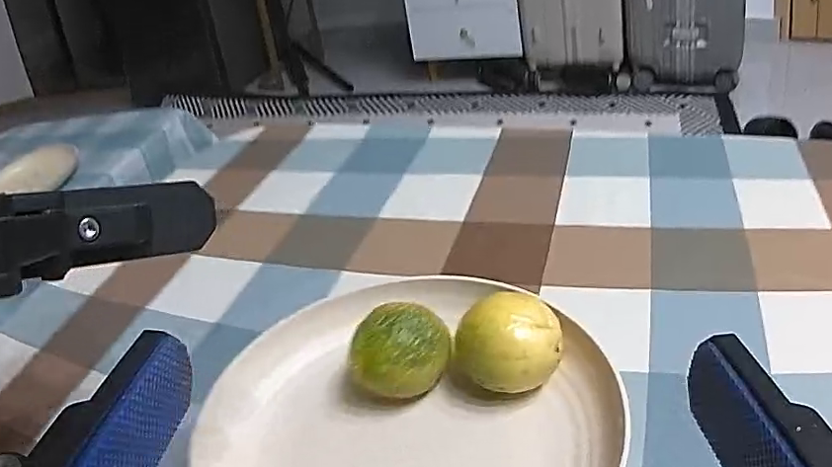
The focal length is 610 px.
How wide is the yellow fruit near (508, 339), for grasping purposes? approx. 4.9 centimetres
